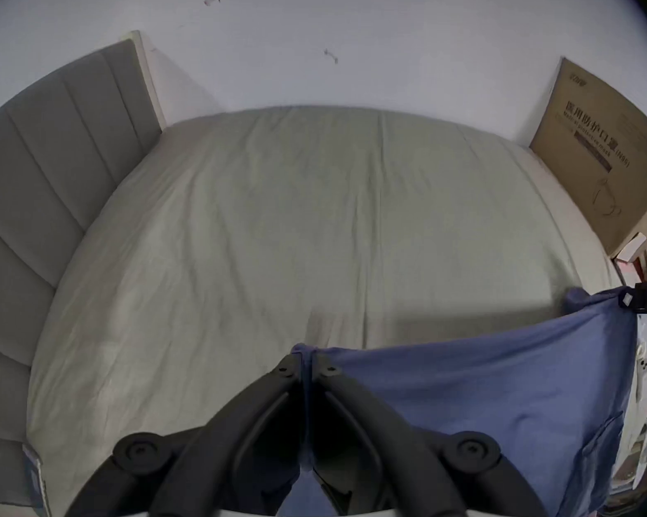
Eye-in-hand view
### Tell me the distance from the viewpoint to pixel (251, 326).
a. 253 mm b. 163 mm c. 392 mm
a

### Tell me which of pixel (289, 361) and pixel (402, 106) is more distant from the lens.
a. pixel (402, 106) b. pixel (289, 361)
a

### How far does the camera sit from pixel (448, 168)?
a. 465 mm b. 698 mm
a

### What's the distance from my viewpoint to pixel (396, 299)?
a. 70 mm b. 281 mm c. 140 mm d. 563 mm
b

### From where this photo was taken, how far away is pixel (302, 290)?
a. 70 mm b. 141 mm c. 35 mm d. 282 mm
d

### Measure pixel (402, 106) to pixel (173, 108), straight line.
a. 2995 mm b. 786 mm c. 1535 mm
b

